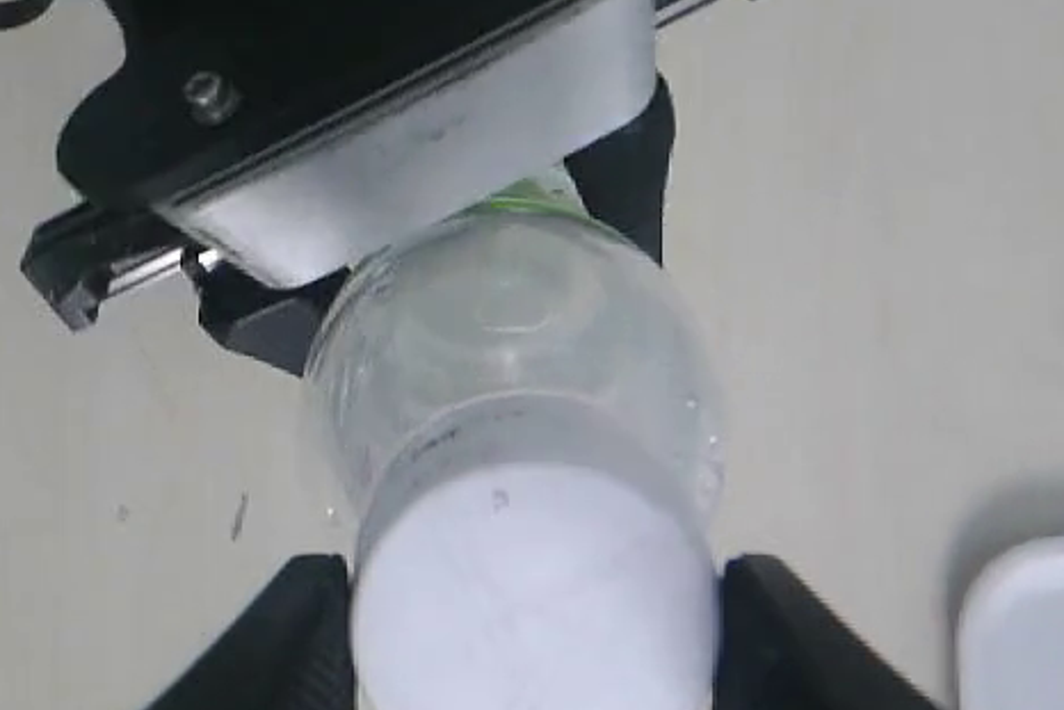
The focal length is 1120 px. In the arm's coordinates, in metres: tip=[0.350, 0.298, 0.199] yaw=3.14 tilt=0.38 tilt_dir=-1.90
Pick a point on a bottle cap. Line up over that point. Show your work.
Bottle cap: at (524, 672)
Spot straight below the gripper: (421, 444)
Offset right in the image ≈ -0.006 m (as if seen from straight overhead; perspective puts the point's pixel right of the landing spot)
Offset up in the image ≈ 0.006 m (as if seen from straight overhead; perspective puts the point's pixel below the landing spot)
Image right, in the arm's axes = (cos(yaw), sin(yaw)) = (cos(3.14), sin(3.14)) = (-1.000, 0.002)
Image up, in the arm's axes = (-sin(yaw), cos(yaw)) = (-0.002, -1.000)
Move = offset right * image right + offset up * image up = -0.006 * (-1.000, 0.002) + 0.006 * (-0.002, -1.000) = (0.006, -0.006) m
Target = tip + move = (0.350, 0.298) + (0.006, -0.006) = (0.356, 0.292) m
Distance to move = sqrt(0.006^2 + (-0.006)^2) = 0.008 m
Lined up before the move (within 0.02 m)? 0.008 < 0.02, so yes
